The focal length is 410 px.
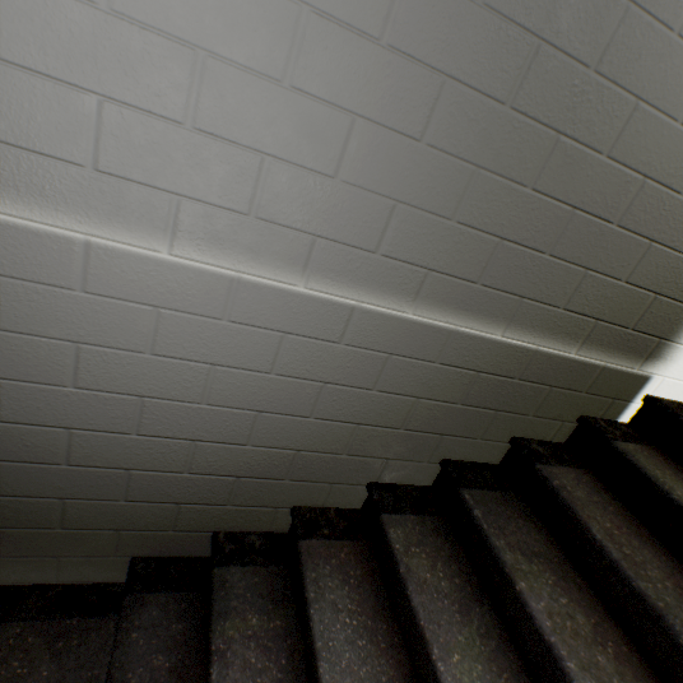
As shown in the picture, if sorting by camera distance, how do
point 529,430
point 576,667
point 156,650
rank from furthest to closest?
point 529,430 > point 156,650 > point 576,667

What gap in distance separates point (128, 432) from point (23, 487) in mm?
418

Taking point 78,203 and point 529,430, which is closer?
point 78,203

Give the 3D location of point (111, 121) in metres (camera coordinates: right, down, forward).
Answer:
(-0.54, -0.52, 0.95)

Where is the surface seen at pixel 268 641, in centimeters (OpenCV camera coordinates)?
(-26, 106, 144)

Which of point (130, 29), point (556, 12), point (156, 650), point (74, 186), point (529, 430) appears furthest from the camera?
point (529, 430)

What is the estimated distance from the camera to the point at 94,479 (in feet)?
4.77

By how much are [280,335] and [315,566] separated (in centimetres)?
91

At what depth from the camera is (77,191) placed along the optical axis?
3.28 ft

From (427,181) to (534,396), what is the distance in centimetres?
110

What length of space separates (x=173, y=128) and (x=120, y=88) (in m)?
0.13

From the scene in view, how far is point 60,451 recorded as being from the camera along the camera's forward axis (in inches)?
53.5

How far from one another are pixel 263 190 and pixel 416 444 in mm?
1206

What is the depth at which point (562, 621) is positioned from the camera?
1314mm

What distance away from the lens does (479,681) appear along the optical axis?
124cm

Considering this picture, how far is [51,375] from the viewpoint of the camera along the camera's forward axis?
122 centimetres

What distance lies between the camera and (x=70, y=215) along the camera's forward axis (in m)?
1.02

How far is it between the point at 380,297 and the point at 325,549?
1.04 meters

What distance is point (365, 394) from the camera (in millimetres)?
1558

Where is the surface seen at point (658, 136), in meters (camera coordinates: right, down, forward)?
(1.01, -0.65, 1.31)

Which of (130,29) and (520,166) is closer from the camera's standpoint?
(130,29)

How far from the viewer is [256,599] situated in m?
1.55
